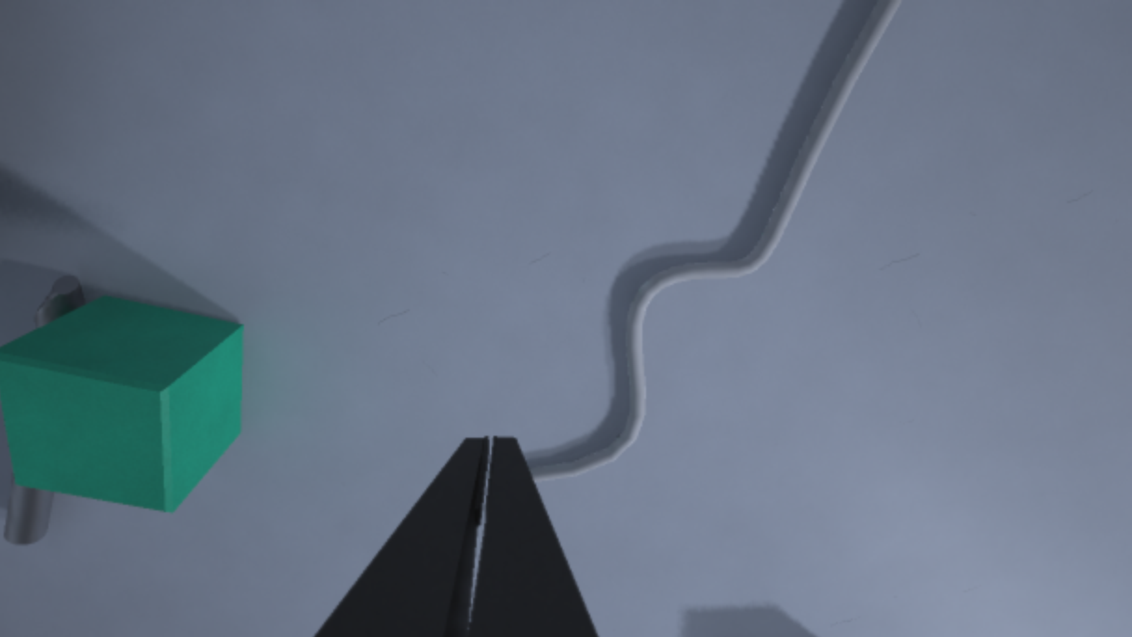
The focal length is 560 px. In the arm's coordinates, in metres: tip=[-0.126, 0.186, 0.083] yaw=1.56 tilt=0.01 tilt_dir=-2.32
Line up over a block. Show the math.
Block: pixel (121, 401)
Going straight down, the gripper lands at: (506, 329)
Error right in the image ≈ -0.094 m
Error up in the image ≈ -0.001 m
Image right, in the arm's axes = (cos(yaw), sin(yaw)) = (cos(1.56), sin(1.56)) = (0.011, 1.000)
Image up, in the arm's axes = (-sin(yaw), cos(yaw)) = (-1.000, 0.011)
Move = error right * image right + error up * image up = -0.094 * (0.011, 1.000) + (-0.001) * (-1.000, 0.011) = (0.000, -0.094) m
Goal = tip + move = (-0.126, 0.186) + (0.000, -0.094) = (-0.126, 0.092) m
Length of the move = sqrt(0.000^2 + (-0.094)^2) = 0.094 m
Lined up to begin with (within 0.02 m)? 0.094 >= 0.02, so no
